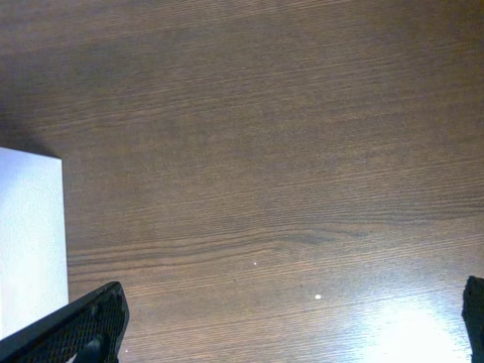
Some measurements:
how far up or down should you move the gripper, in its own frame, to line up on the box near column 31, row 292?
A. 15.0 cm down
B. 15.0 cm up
A
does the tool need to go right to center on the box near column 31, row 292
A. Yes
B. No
B
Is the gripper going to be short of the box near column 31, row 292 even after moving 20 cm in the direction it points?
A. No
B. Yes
A
